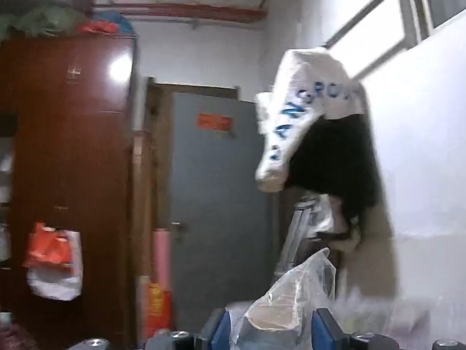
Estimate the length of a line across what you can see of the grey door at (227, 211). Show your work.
Real size ≈ 76.2 cm
Edge pixels: (170, 213), (271, 210)
Size in pixels = sqrt((271 - 170)^2 + (213 - 210)^2) = 101 px
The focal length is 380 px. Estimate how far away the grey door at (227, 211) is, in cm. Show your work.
Distance = focal length * real size / size in pixels = 380 * 76.2 / 101 = 286.7 cm
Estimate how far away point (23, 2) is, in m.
2.04
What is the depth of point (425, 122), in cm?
118.3
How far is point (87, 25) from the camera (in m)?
2.18
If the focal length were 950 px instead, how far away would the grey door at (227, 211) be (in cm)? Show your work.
Distance = focal length * real size / size in pixels = 950 * 76.2 / 101 = 716.7 cm
